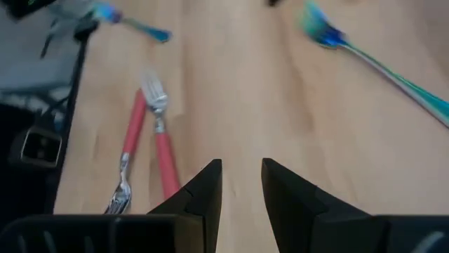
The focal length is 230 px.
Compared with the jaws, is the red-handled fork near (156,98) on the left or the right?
Left.
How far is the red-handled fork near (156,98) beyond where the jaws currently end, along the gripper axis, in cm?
19 centimetres ahead.
